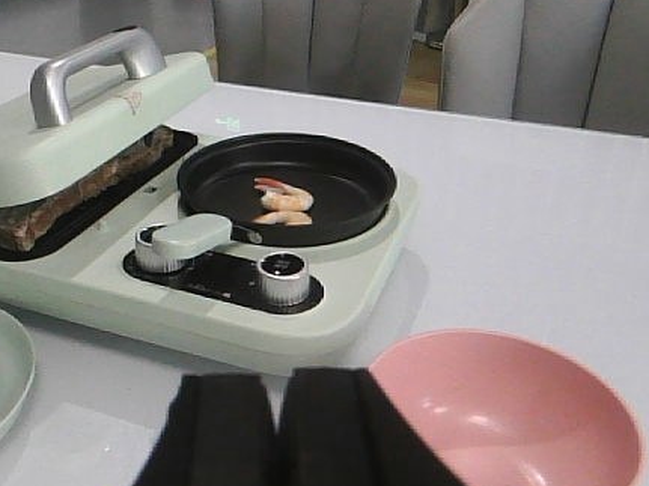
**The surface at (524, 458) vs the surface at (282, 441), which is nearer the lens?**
The surface at (282, 441)

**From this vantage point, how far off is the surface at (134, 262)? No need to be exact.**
467 millimeters

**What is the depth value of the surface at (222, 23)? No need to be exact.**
1701 millimeters

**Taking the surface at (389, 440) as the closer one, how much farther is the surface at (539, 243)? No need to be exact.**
554 millimeters

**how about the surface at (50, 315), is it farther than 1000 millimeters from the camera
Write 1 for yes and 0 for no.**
0

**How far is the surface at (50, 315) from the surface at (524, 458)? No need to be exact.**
302 millimeters

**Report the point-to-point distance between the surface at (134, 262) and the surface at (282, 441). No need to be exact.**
387 millimeters

